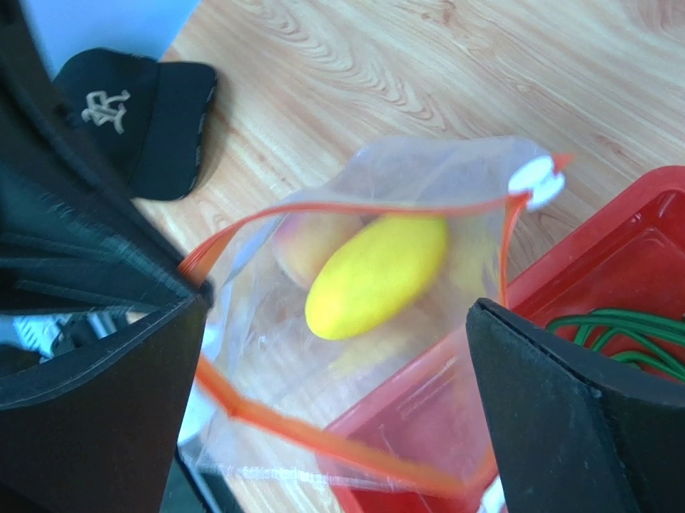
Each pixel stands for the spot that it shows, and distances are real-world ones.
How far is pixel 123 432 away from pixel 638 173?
35.5cm

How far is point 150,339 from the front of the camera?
109 millimetres

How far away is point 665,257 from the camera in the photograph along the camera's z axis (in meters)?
0.307

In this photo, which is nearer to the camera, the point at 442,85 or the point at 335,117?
the point at 442,85

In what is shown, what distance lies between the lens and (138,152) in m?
0.508

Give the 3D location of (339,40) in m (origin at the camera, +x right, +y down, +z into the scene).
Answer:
(-0.003, -0.213, 0.452)

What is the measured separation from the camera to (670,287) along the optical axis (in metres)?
0.304

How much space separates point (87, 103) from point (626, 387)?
54.6 centimetres

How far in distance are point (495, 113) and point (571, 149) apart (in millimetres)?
66

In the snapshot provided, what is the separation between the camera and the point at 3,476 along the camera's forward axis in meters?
0.062

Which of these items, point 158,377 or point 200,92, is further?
point 200,92

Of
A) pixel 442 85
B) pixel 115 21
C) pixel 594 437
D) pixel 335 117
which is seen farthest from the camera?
pixel 115 21

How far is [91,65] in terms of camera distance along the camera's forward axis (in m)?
0.498

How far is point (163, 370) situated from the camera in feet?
0.382

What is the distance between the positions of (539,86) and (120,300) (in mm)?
341

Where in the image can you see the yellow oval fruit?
[376, 276]

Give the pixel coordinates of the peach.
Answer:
[310, 241]

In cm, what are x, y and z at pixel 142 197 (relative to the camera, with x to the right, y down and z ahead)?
(-23.7, -7.0, 53.8)

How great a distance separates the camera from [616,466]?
70 mm
